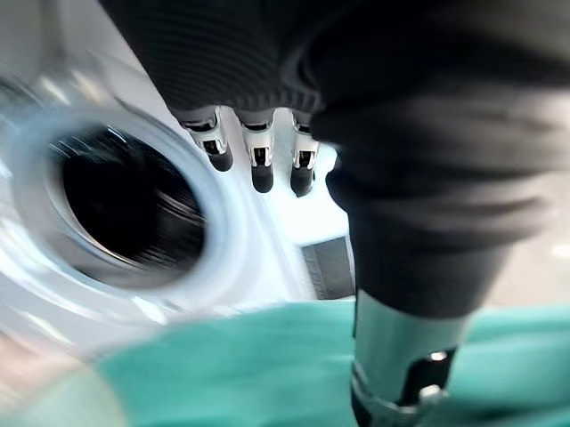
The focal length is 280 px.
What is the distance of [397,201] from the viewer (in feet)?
0.208

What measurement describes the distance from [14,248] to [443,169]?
24.30 inches

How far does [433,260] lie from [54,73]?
16.81 inches

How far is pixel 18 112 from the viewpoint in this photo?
336mm

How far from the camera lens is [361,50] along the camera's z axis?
2.10 inches

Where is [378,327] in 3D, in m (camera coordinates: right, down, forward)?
(0.025, 0.028, 0.081)

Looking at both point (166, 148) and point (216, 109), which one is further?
point (166, 148)

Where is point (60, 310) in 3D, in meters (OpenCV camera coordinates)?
(-0.423, 0.147, 0.510)

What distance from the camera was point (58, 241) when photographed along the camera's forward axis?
46.0 centimetres

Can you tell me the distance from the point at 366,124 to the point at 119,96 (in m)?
0.366

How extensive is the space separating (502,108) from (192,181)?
1.234 feet

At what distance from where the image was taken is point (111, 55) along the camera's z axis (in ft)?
0.984

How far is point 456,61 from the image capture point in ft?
0.160

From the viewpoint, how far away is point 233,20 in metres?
0.062

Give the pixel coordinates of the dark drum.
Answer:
(126, 205)

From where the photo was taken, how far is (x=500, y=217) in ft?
0.200

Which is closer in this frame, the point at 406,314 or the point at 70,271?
the point at 406,314

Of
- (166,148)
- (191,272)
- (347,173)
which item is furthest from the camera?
(191,272)
